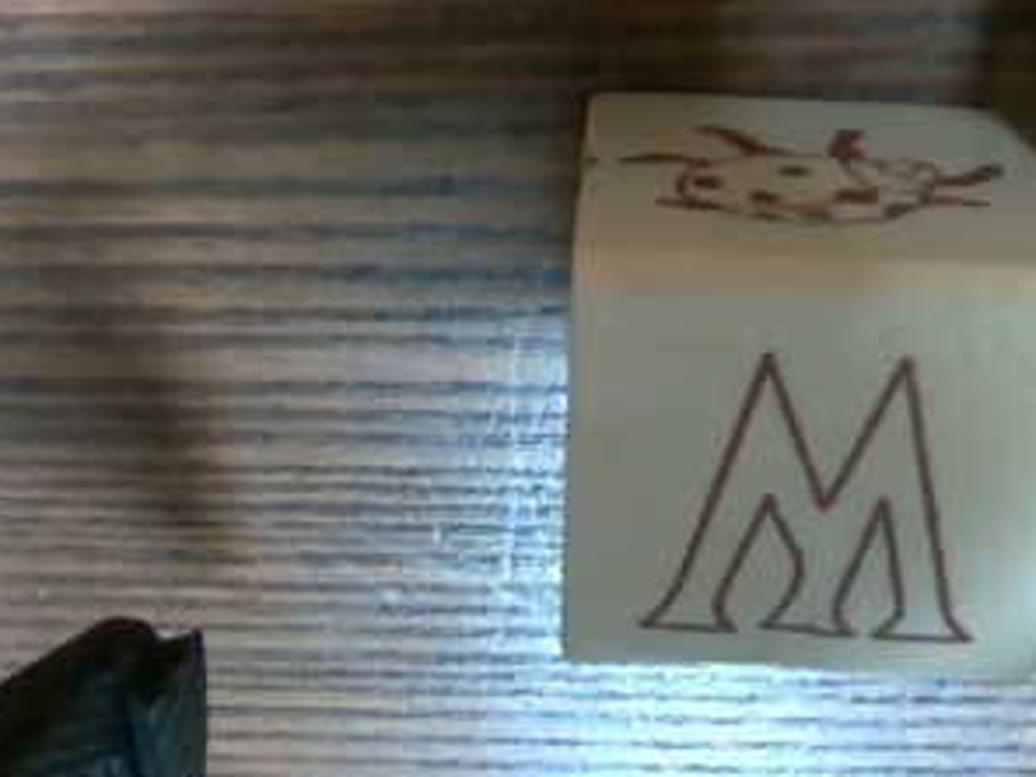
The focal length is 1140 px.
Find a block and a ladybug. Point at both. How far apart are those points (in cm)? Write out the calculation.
Block: pixel (859, 288), depth ≈ 6.1 cm
Ladybug: pixel (813, 190), depth ≈ 7.0 cm
Offset across the image ≈ 0.6 cm
Depth offset = 7.0 - 6.1 = 0.9 cm
Total distance = sqrt(offset across the image^2 + depth offset^2) = sqrt(0.6^2 + 0.9^2) = 1.1 cm
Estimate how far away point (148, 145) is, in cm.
9.1
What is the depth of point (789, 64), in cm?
8.6
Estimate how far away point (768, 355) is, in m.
0.06
